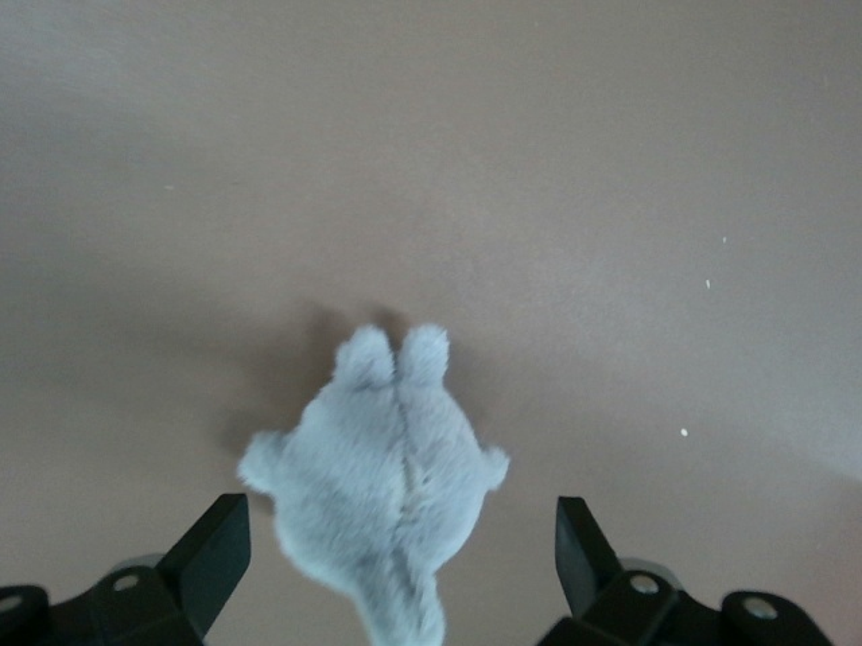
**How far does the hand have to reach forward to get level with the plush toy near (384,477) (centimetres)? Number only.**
3.4

